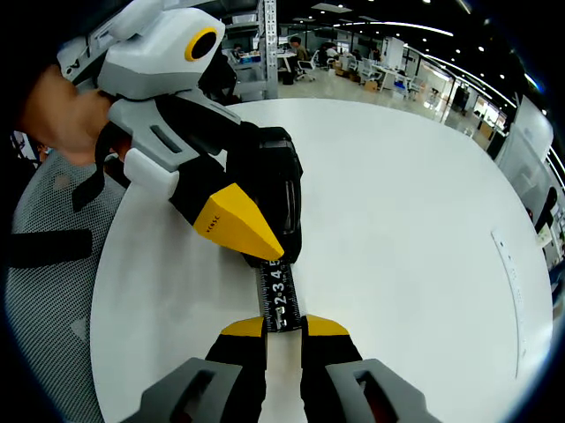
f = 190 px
### Tell me the distance from the viewpoint to the blade near 280,290.
[A] 215 mm
[B] 71 mm
[C] 124 mm
[C] 124 mm

### quick q: the spot at pixel 169,298 under 70 mm from the cam?
[A] Yes
[B] No
[B] No

### Order the spot at pixel 445,234 and the spot at pixel 290,70 by distance to the camera: which is closest?
[A] the spot at pixel 445,234
[B] the spot at pixel 290,70
[A] the spot at pixel 445,234

### how far is the spot at pixel 280,330 from the blade near 280,290 in real life
[A] 28 mm
[B] 17 mm
[A] 28 mm

### The spot at pixel 382,340 closer than 180 mm to the lens?
[A] Yes
[B] No
[A] Yes

